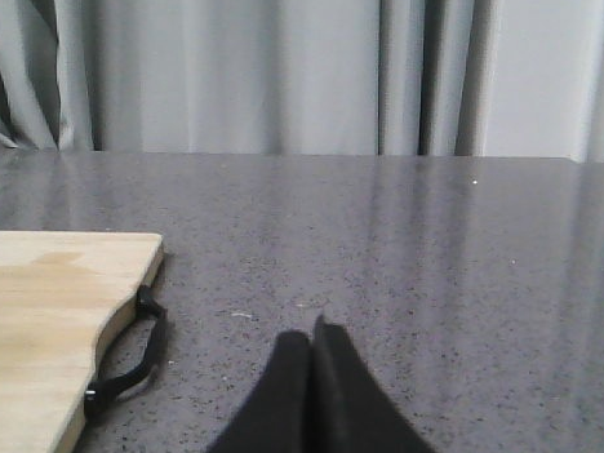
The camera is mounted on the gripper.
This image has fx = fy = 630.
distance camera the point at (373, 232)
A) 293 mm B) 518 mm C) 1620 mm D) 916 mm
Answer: B)
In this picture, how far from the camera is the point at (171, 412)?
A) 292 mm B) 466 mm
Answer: A)
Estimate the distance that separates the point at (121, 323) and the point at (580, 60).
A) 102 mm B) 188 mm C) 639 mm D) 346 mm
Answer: C)
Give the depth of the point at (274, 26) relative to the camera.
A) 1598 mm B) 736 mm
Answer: B)
